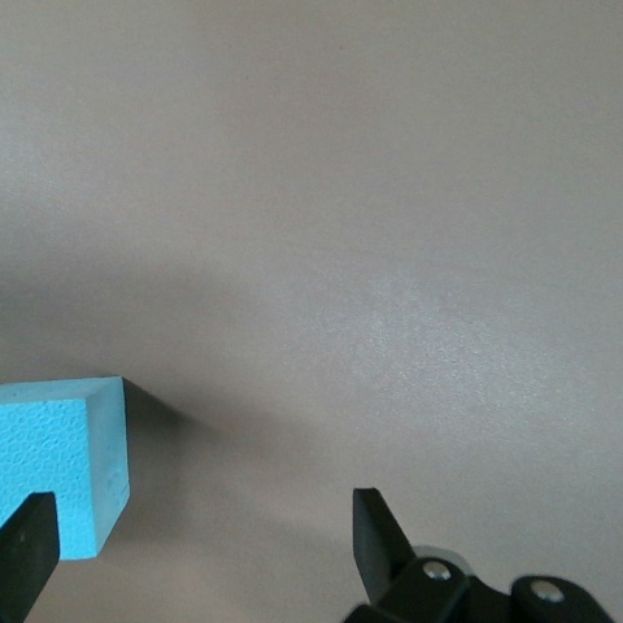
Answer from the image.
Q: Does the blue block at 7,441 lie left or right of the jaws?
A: left
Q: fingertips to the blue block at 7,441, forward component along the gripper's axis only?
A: 2.1 cm
